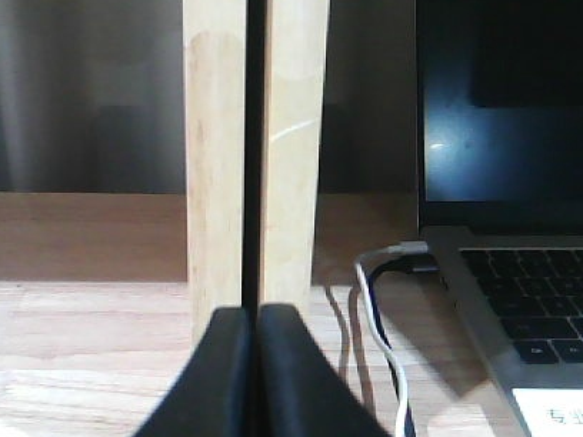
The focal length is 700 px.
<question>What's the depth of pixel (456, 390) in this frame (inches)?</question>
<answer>About 14.9 in.</answer>
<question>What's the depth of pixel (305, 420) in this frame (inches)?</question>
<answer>About 3.5 in.</answer>
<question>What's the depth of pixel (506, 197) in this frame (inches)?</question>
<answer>About 20.5 in.</answer>
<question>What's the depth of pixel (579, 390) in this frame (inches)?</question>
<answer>About 14.8 in.</answer>
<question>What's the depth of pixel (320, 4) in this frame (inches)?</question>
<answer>About 7.4 in.</answer>
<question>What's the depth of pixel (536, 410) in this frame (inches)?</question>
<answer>About 14.3 in.</answer>
